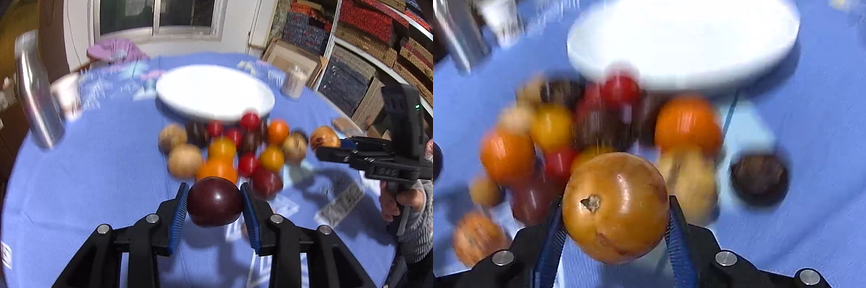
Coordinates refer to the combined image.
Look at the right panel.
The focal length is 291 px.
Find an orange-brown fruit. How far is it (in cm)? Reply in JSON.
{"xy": [614, 226], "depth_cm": 9.7}
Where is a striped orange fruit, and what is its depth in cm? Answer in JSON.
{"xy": [478, 238], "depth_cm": 16.9}
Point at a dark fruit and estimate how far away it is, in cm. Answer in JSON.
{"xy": [759, 177], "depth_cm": 15.4}
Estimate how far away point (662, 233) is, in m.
0.10
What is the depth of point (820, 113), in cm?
19.5
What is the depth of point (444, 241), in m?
0.21
